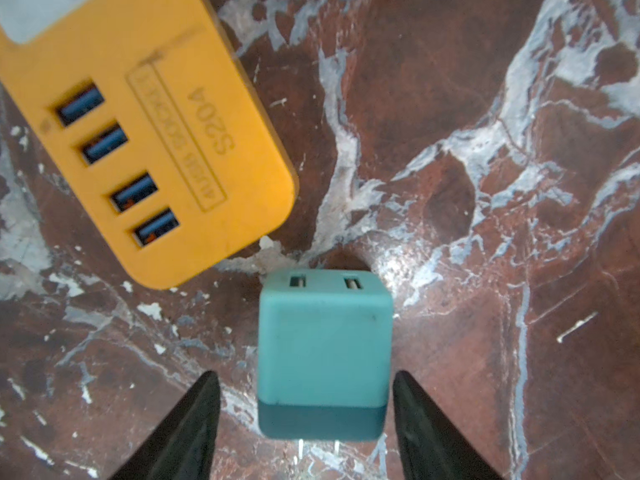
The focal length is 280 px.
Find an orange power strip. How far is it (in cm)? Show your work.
Pixel: (114, 121)
Opposite edges: (42, 144), (221, 25)
Apparent size = sqrt((221 - 42)**2 + (144 - 25)**2) = 215 px
True size ~ 5.0 cm
Distance = focal length * true size / apparent size = 280 * 5.0 / 215 = 6.5 cm
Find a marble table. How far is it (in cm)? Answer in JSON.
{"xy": [536, 238], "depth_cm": 10.4}
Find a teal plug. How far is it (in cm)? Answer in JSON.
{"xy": [323, 355], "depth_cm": 8.2}
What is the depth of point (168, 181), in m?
0.069
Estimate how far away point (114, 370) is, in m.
0.113
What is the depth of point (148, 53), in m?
0.064
